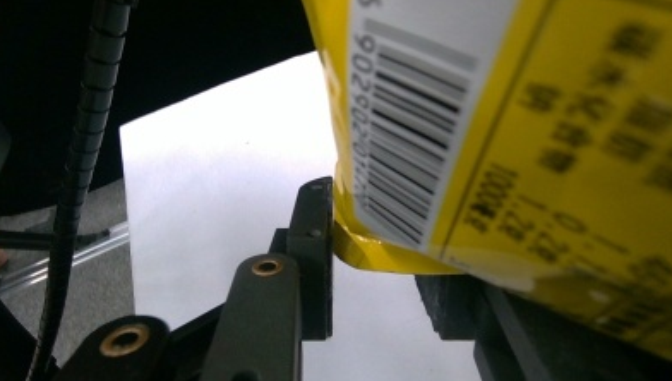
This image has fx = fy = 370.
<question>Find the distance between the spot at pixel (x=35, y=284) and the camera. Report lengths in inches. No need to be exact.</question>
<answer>42</answer>
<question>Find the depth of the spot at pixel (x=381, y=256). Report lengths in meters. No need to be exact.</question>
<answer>0.08</answer>
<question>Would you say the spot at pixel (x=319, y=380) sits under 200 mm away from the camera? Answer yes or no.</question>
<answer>Yes.</answer>
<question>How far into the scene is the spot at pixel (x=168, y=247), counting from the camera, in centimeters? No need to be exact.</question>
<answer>24</answer>
